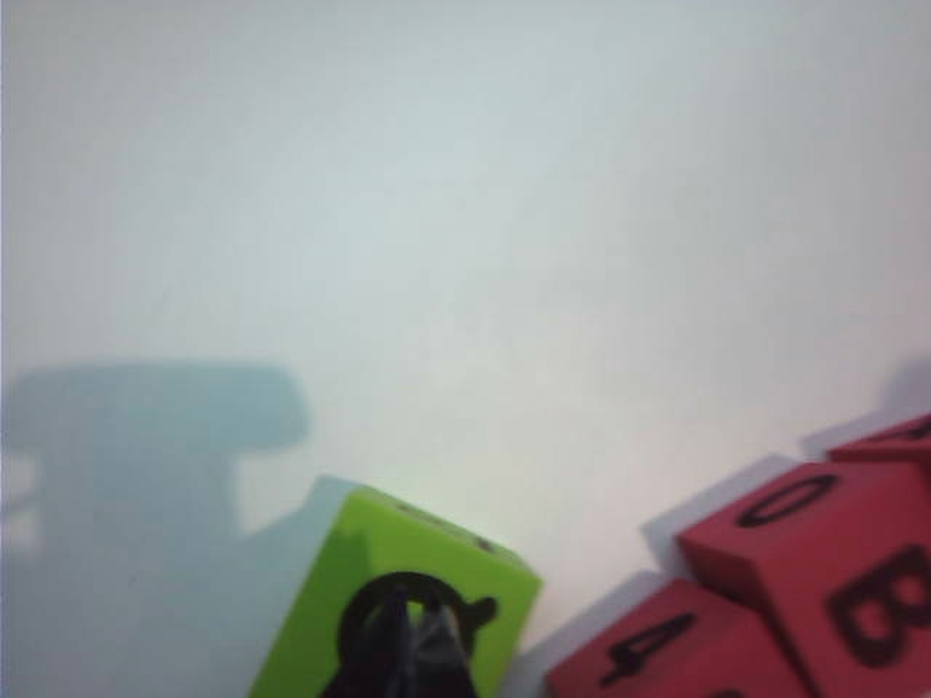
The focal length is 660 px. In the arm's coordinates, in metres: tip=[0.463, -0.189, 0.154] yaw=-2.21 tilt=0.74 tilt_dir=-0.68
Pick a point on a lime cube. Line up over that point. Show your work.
Lime cube: pixel (313, 618)
Where the gripper would land: (426, 574)
Error right in the image ~ -0.025 m
Error up in the image ~ -0.010 m
Image right, in the arm's axes = (cos(yaw), sin(yaw)) = (cos(-2.21), sin(-2.21)) = (-0.597, -0.803)
Image up, in the arm's axes = (-sin(yaw), cos(yaw)) = (0.803, -0.597)
Move = error right * image right + error up * image up = -0.025 * (-0.597, -0.803) + (-0.010) * (0.803, -0.597) = (0.007, 0.026) m
Goal = tip + move = (0.463, -0.189) + (0.007, 0.026) = (0.470, -0.163) m
Distance to move = sqrt(0.007**2 + 0.026**2) = 0.027 m
Already lined up (within 0.02 m)? 0.027 >= 0.02, so no
